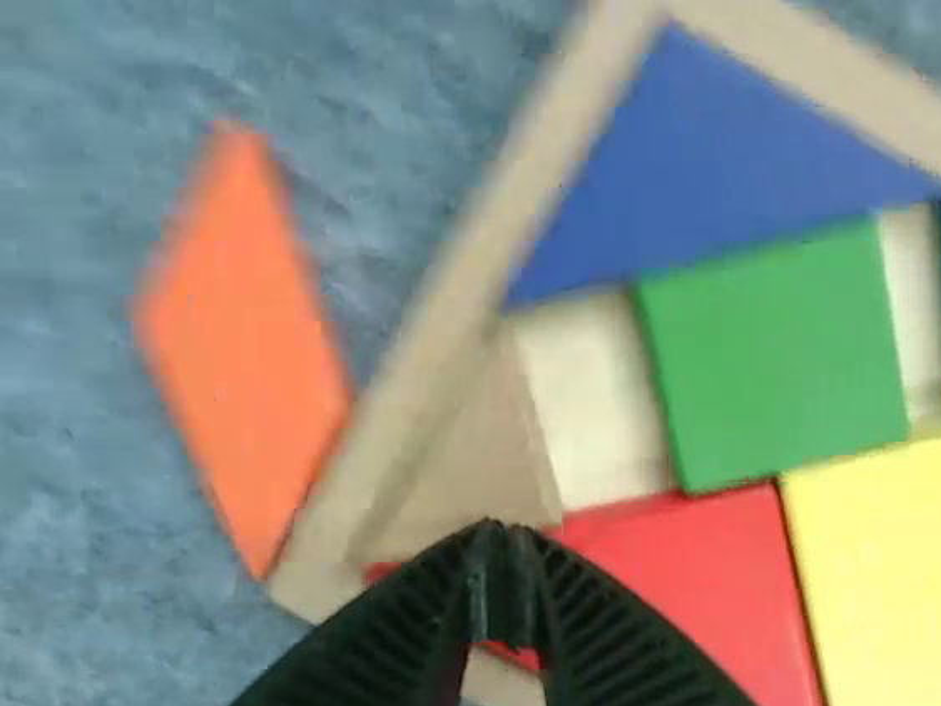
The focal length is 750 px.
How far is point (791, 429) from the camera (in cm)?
11.5
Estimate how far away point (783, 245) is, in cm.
10.9
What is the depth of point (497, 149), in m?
0.116
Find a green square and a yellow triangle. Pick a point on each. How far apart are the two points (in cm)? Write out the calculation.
Green square: at (771, 338), depth ≈ 11.2 cm
Yellow triangle: at (933, 544), depth ≈ 11.9 cm
Offset in the image plane ≈ 4.2 cm
Depth offset = 11.9 - 11.2 = 0.7 cm
Straight-line distance = √(offset in the image plane² + depth offset²) = √(4.2² + 0.7²) = 4.3 cm
